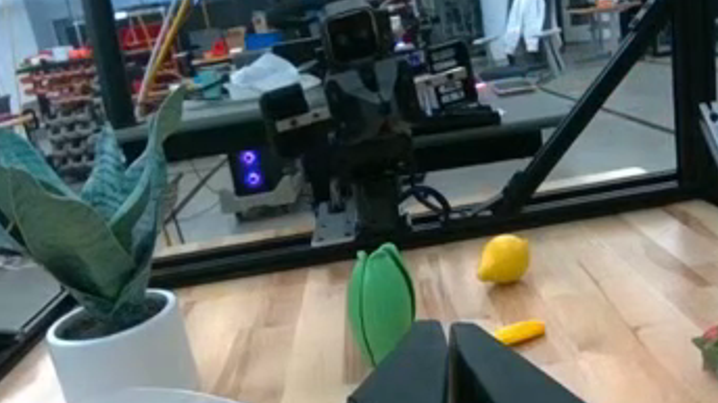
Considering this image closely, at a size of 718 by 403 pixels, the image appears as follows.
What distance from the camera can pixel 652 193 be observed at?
2.305ft

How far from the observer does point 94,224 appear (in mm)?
433

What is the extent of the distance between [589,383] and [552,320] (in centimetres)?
9.0

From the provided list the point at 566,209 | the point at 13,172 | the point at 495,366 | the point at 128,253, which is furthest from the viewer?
the point at 566,209

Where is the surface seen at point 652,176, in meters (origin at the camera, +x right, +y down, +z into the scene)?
(0.321, -0.027, 0.728)

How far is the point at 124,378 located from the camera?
47.1cm

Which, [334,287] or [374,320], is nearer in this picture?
[374,320]

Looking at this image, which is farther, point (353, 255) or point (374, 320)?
point (353, 255)

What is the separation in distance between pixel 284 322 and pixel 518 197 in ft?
0.954

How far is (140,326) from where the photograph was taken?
47.4 centimetres

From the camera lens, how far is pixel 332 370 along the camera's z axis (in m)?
0.490

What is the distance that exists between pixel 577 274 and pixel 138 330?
0.357 m

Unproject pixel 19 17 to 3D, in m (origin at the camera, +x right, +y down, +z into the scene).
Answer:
(-2.209, -1.193, 4.521)

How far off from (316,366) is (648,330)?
241mm

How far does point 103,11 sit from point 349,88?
1.827ft

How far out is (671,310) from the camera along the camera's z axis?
1.589ft

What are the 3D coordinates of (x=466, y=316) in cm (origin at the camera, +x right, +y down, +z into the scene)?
(8.7, 9.3, 54.0)

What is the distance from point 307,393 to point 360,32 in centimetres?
30.2

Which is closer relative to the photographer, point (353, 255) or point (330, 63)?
point (330, 63)

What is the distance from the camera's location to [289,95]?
59.2 cm

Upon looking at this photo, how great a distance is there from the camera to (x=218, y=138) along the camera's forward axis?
1.016m

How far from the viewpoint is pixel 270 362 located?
52.4cm

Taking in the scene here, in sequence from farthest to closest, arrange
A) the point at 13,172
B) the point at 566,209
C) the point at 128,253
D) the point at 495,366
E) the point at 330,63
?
the point at 566,209, the point at 330,63, the point at 128,253, the point at 13,172, the point at 495,366
